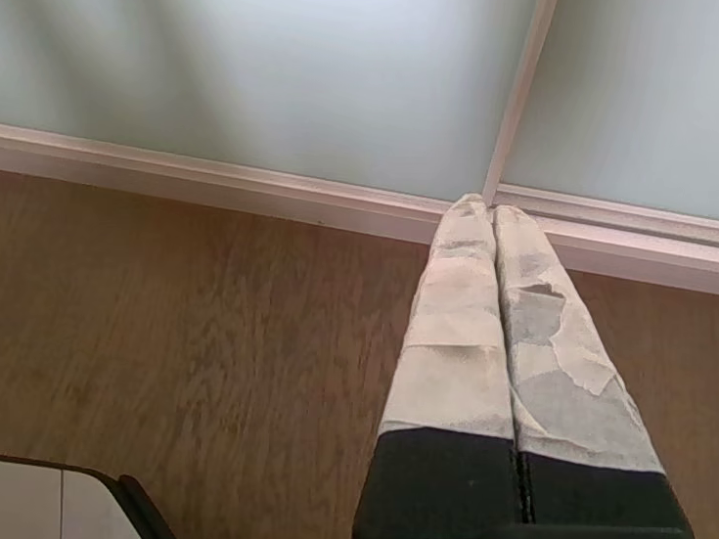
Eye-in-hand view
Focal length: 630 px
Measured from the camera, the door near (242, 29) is 23.1 in away.
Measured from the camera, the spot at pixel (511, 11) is 19.5 in away.
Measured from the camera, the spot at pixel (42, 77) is 28.5 in away.
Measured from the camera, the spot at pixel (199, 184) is 33.1 in away.
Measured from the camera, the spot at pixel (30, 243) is 33.8 in away.
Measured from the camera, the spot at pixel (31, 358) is 31.2 in away.
